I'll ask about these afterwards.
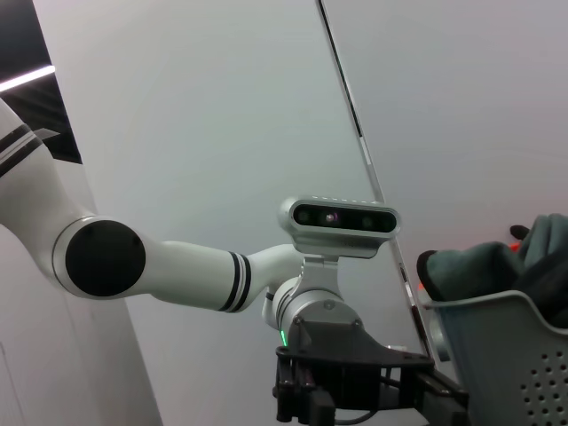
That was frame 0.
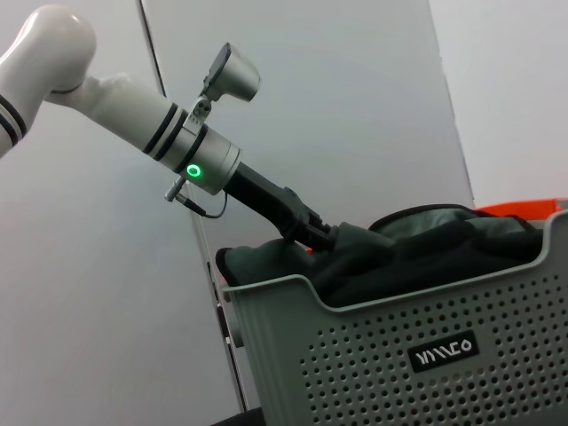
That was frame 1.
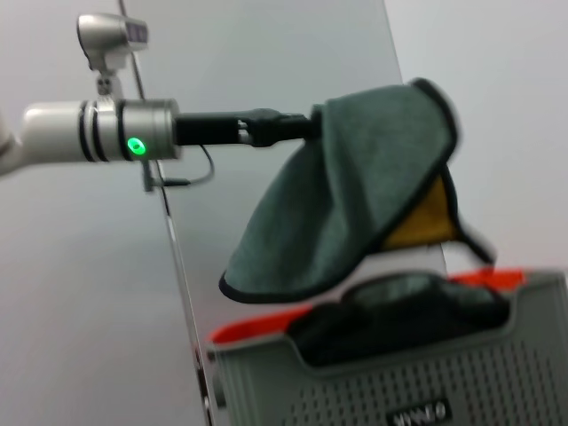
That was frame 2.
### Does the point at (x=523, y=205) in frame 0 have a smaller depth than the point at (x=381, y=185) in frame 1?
Yes.

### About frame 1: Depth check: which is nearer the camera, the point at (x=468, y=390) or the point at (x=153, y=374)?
The point at (x=468, y=390).

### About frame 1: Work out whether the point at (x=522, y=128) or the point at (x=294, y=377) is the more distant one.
The point at (x=522, y=128).

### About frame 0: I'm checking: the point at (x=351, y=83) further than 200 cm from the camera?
No.

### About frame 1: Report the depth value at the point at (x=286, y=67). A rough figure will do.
74 cm.

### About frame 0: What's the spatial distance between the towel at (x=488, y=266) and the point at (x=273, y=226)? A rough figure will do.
32 cm.

